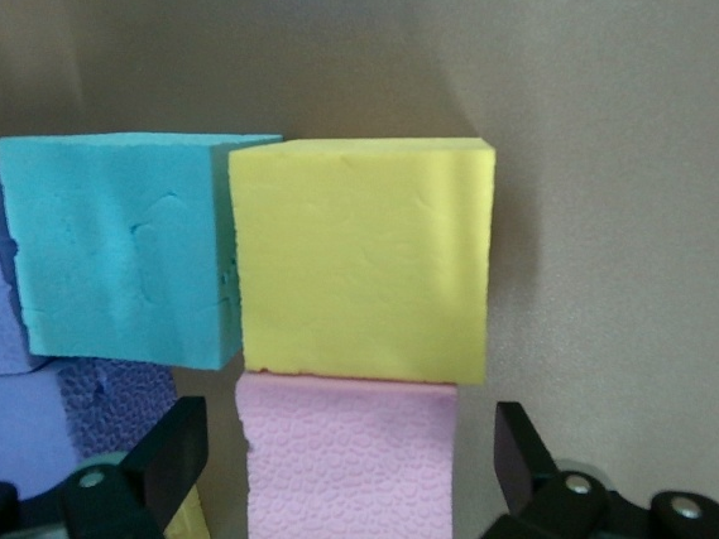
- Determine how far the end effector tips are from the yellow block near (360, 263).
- 2.9 in, roughly.
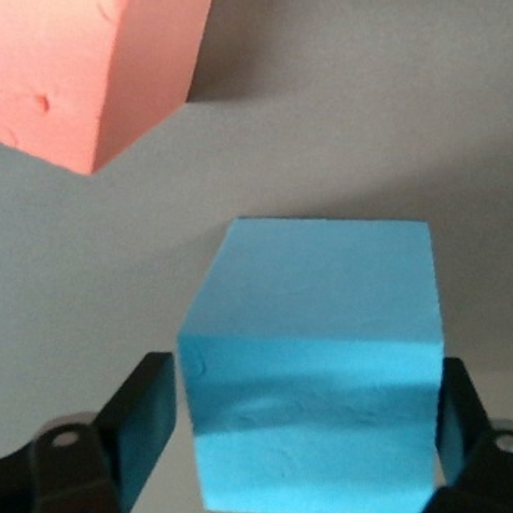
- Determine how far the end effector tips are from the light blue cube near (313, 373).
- 1.6 in, roughly.
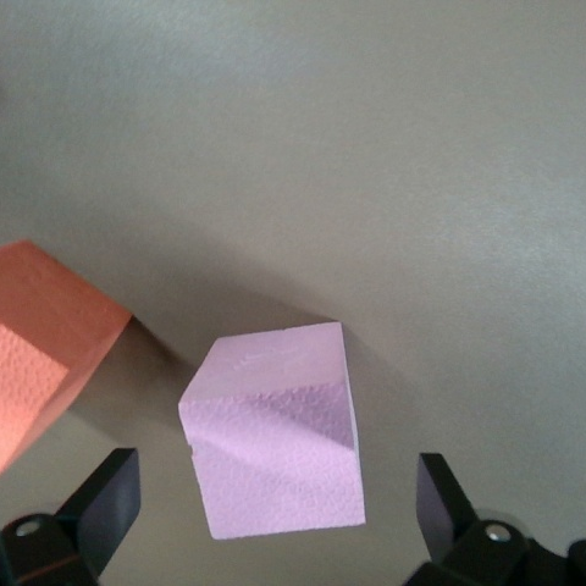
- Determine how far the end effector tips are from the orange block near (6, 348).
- 4.1 in, roughly.
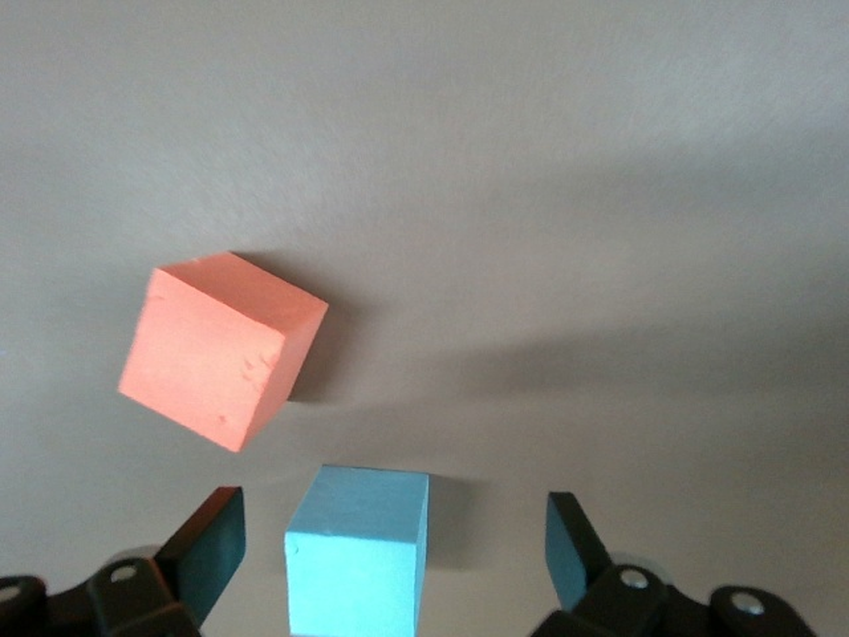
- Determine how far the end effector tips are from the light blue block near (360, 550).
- 3.3 in, roughly.
